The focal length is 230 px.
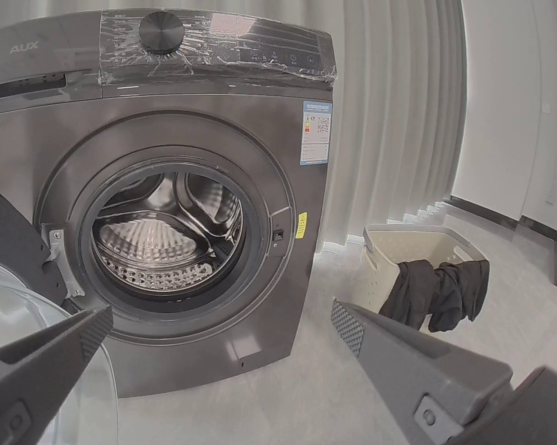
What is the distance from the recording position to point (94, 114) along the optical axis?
0.210 metres

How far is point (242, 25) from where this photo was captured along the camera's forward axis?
0.851ft

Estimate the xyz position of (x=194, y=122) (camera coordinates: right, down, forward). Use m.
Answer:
(-0.112, -0.137, 0.287)

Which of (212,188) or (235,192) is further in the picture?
(212,188)

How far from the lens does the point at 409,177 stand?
1.517 meters

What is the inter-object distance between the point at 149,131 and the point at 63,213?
180mm

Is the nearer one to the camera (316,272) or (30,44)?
(30,44)

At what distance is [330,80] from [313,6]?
0.747m

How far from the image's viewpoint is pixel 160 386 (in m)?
0.490

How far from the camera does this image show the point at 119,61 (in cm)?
19.3

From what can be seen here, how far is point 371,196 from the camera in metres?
1.326

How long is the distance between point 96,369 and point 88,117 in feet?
1.024

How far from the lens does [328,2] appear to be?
28.55 inches

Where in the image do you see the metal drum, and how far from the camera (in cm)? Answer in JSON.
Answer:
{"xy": [164, 240], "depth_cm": 61.9}

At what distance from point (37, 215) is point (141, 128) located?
8.10 inches

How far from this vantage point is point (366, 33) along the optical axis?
0.856 metres

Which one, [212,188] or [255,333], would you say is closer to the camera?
[255,333]

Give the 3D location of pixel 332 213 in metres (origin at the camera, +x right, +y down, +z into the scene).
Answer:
(0.280, -0.043, 1.240)
